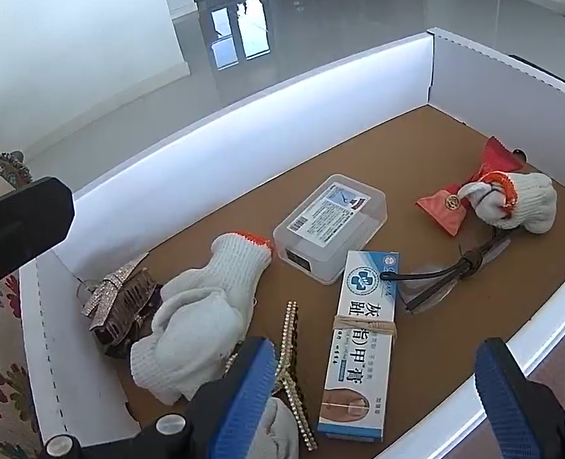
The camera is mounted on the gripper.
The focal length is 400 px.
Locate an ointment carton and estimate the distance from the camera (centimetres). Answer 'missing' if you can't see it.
[362, 355], 25 centimetres
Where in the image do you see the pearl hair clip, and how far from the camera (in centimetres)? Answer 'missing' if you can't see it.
[293, 349], 27 centimetres
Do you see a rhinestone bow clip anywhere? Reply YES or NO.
YES.
